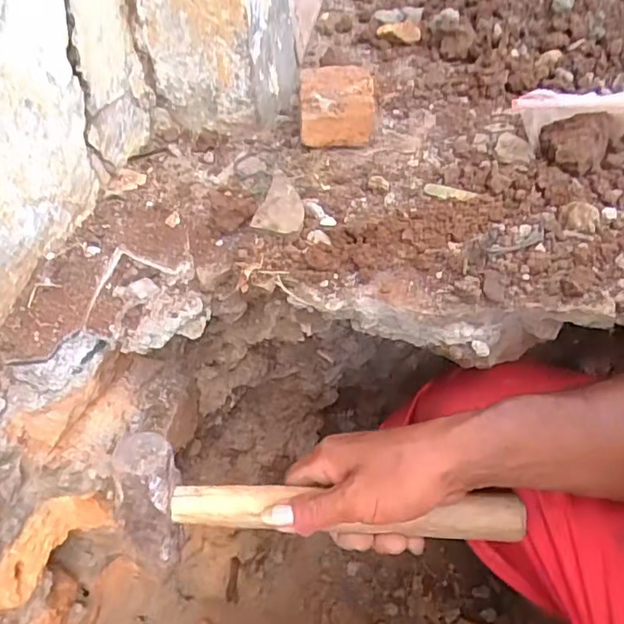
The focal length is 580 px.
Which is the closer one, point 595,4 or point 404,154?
point 404,154

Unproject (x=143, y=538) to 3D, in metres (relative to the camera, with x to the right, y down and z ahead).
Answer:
(-0.116, 0.156, 0.405)

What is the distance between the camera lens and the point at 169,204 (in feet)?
1.586

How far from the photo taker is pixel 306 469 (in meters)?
0.410

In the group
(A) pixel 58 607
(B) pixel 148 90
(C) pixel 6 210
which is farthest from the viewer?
(B) pixel 148 90

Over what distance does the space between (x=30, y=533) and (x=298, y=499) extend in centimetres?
20.0

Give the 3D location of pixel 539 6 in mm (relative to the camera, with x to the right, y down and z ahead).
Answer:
(245, -329, 605)

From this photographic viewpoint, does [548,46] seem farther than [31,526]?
Yes

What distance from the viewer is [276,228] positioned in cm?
44.2

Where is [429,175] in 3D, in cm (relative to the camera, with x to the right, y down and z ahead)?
(10.0, -11.5, 48.2)

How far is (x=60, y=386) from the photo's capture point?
39.8cm

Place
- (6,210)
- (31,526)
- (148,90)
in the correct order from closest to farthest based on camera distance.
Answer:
(6,210) → (31,526) → (148,90)

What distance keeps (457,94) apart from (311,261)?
279 mm

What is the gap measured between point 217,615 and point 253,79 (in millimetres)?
537

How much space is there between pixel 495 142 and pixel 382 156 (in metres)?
0.098

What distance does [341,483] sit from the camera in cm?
38.5

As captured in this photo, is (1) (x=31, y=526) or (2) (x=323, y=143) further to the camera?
(2) (x=323, y=143)

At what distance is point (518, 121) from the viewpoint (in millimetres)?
513

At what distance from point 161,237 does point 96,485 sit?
0.630 feet

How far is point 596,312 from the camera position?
15.07 inches

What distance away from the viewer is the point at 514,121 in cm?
51.8

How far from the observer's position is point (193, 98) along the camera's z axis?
540mm

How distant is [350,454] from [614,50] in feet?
1.533
